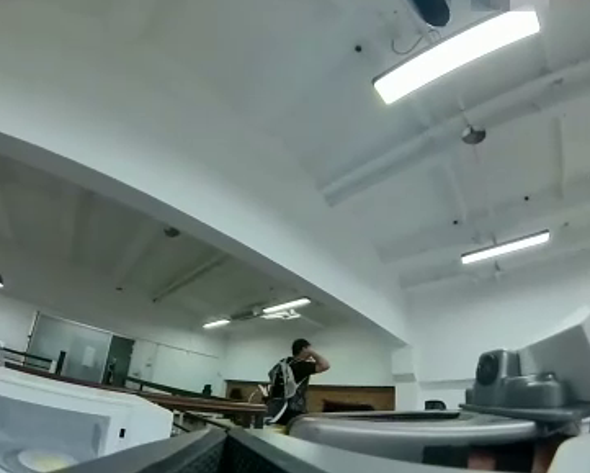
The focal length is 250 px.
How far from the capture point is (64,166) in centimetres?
108.1

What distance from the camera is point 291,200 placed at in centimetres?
266.2

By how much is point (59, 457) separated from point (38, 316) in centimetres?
543.7

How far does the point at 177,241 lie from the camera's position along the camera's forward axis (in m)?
3.551

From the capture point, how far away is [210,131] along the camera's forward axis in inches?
83.07

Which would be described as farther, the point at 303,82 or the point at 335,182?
the point at 335,182

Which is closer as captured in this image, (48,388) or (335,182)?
(48,388)

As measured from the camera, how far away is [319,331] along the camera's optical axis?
5.292 m

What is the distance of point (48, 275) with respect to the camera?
3.373 meters

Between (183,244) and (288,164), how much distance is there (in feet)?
6.656

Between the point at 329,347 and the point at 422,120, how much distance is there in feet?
14.120

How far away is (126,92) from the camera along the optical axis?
5.226 ft

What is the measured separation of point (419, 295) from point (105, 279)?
6351 mm

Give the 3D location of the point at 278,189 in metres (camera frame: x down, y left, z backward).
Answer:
(-0.476, 0.153, -2.559)

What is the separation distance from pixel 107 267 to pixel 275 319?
3962mm

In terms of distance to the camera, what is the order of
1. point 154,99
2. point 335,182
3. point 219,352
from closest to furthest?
point 154,99 < point 335,182 < point 219,352

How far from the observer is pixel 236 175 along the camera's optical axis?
2.139 m

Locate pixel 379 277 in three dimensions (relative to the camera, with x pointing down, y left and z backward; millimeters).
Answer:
(570, -1286, -3778)

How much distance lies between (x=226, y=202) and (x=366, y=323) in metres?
2.435

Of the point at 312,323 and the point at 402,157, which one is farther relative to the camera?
the point at 312,323

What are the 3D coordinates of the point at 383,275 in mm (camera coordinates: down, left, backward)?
(562, -1381, -3911)

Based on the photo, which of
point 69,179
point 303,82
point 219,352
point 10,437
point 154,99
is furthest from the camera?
point 219,352

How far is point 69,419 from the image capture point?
1.207 ft
